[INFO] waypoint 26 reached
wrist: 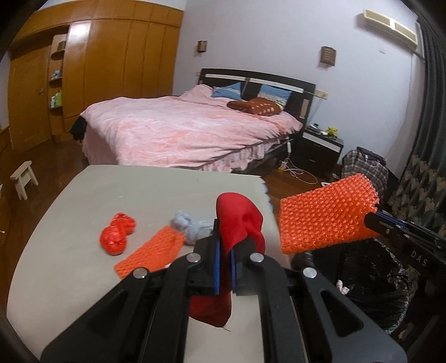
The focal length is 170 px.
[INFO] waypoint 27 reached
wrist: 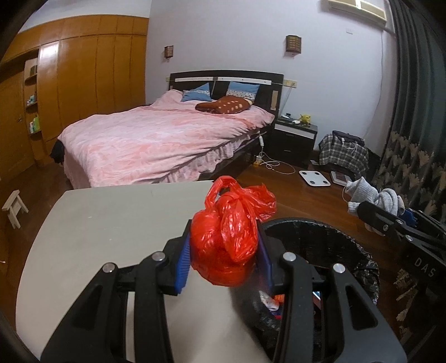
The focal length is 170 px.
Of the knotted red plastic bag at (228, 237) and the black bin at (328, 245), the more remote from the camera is the black bin.
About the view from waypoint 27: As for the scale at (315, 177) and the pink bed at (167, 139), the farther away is the scale.
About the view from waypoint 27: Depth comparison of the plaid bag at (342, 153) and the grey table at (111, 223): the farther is the plaid bag.
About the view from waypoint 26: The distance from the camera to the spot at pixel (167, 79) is 3.0 m.
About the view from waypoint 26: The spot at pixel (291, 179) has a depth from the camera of 1.7 m.
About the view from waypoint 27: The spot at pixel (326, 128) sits 1.8 m from the camera.
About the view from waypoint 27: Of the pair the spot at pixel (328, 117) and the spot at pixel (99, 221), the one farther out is the spot at pixel (328, 117).
